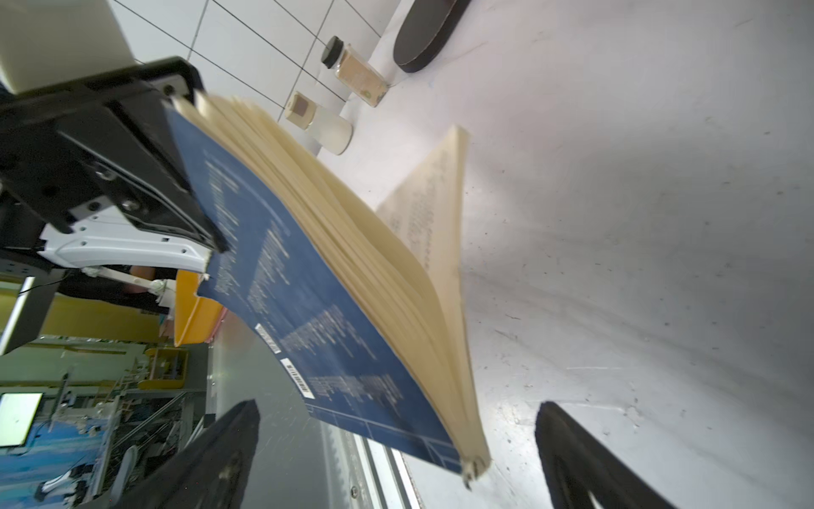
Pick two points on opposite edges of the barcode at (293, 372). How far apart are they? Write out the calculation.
Real span: about 3.0 cm
Edges: (284, 358), (310, 398)
Span in pixels = sqrt((310 - 284)^2 + (398 - 358)^2) = 48 px
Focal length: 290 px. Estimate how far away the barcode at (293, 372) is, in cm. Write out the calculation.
Distance = focal length * real span / span in pixels = 290 * 3.0 / 48 = 18.1 cm
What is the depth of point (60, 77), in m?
0.136
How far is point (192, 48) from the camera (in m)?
0.501
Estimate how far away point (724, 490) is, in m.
0.140
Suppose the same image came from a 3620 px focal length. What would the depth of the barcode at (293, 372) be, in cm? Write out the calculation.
Distance = focal length * real span / span in pixels = 3620 * 3.0 / 48 = 226.2 cm
